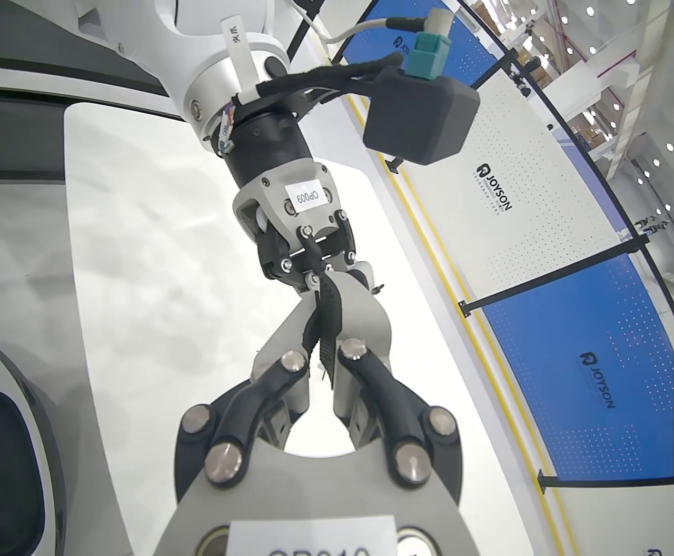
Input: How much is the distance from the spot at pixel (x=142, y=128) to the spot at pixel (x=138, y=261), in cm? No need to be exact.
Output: 20 cm
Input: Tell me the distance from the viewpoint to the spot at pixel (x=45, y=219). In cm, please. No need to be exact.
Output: 63 cm
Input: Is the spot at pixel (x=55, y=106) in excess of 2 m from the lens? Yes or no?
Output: No
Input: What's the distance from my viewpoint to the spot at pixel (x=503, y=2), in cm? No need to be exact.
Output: 432 cm
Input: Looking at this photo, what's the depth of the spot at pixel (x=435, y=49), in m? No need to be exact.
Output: 0.09 m
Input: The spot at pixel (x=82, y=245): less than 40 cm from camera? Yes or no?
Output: Yes
